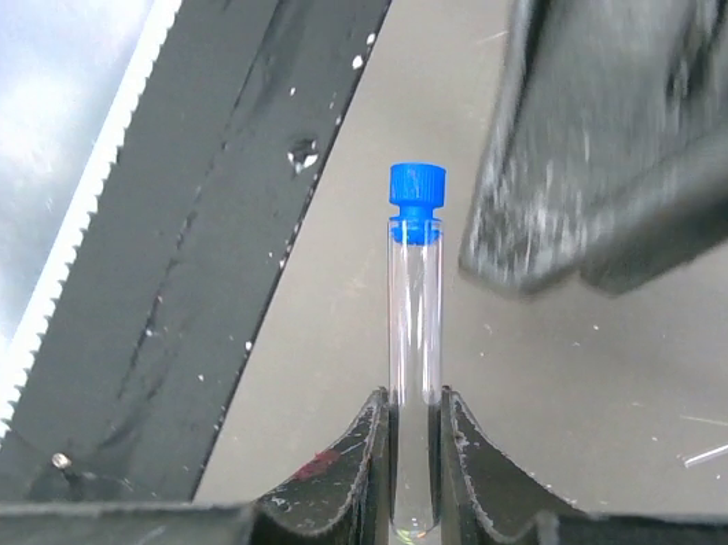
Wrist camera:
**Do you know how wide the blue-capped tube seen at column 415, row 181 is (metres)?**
Roughly 0.011 metres.

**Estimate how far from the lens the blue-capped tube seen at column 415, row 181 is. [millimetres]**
Approximately 116 millimetres.

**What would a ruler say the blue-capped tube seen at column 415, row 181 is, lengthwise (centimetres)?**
Maybe 8.7 centimetres.

